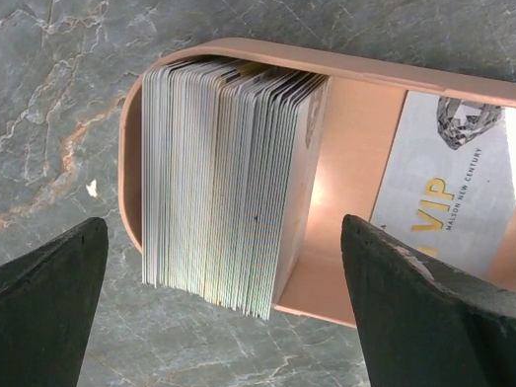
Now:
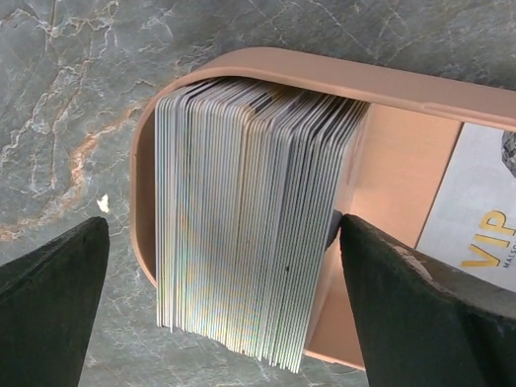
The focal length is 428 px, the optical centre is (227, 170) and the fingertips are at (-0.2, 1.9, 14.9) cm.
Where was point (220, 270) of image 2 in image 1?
[198, 224]
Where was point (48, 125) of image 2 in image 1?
[42, 116]
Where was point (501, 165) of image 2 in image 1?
[438, 136]
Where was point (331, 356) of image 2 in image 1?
[298, 309]
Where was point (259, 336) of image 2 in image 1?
[234, 285]
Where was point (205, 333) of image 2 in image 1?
[185, 286]
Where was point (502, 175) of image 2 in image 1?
[439, 145]
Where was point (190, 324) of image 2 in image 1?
[172, 278]
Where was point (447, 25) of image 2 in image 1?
[387, 18]
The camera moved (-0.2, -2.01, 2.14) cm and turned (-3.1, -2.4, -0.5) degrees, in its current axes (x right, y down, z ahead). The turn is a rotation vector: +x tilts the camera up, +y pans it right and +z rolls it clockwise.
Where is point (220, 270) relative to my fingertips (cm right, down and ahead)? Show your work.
In image 1: (198, 224)
Lens distortion: small
Corrected for the turn = (198, 224) rotated by (3.1, 2.4, 0.5) degrees = (216, 200)
Shift in y = 200 - 270 = -70 px
Pixels from centre = 200 - 170 = 30 px
Depth = (focal length × move down - pixels from centre × move ahead) / shift = (428 × (-2.01) - 30 × 2.14) / (-70) = (-860.28 - 64.2) / (-70) = -924.48 / (-70) = 13.2 cm
Right of the camera = (x - centre x) × depth / focal length = (220 - 227) × 13.2 / 428 = -0.2 cm
Down from the camera = (y - centre y) × depth / focal length = (270 - 170) × 13.2 / 428 = 3.1 cm
From the fingertips = (right, down, depth) - fingertips = (-0.2, 3.1, 13.2) - (-0.2, 1.9, 14.9) = (0.0, 1.2, -1.7) cm
Would closing now pinch that exact spot? yes
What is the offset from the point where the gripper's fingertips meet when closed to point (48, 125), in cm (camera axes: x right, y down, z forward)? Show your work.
In image 1: (42, 116)
Lens distortion: small
Corrected for the turn = (42, 116) rotated by (3.1, 2.4, 0.5) degrees = (62, 92)
Shift in y = 92 - 125 = -33 px
Pixels from centre = 92 - 170 = -78 px
Depth = (focal length × move down - pixels from centre × move ahead) / shift = (428 × (-2.01) - (-78) × 2.14) / (-33) = (-860.28 - (-166.92)) / (-33) = -693.36 / (-33) = 21.0 cm
Right of the camera = (x - centre x) × depth / focal length = (48 - 227) × 21.0 / 428 = -8.8 cm
Down from the camera = (y - centre y) × depth / focal length = (125 - 170) × 21.0 / 428 = -2.2 cm
From the fingertips = (right, down, depth) - fingertips = (-8.8, -2.2, 21.0) - (-0.2, 1.9, 14.9) = (-8.6, -4.1, 6.1) cm
Would closing now pinch that exact spot? no
